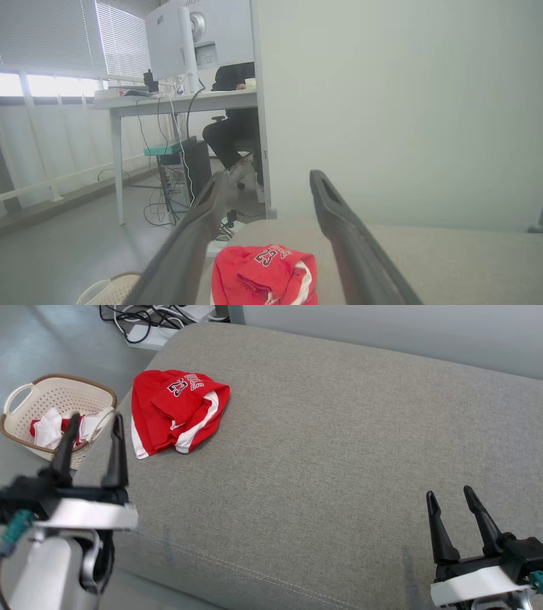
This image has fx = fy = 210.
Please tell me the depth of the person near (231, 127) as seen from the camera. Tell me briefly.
The person near (231, 127) sits 1.747 m from the camera.

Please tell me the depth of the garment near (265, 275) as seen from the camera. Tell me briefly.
The garment near (265, 275) sits 0.325 m from the camera.

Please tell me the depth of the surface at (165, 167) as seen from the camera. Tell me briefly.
The surface at (165, 167) sits 1.429 m from the camera.

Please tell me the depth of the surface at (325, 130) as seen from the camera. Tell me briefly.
The surface at (325, 130) sits 0.801 m from the camera.

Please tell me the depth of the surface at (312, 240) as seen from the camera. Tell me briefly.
The surface at (312, 240) sits 0.480 m from the camera.

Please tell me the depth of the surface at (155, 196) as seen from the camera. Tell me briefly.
The surface at (155, 196) sits 1.907 m from the camera.

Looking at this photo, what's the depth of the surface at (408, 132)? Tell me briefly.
The camera sees the surface at (408, 132) at a depth of 0.721 m.

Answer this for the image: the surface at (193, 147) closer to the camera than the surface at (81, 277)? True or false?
false

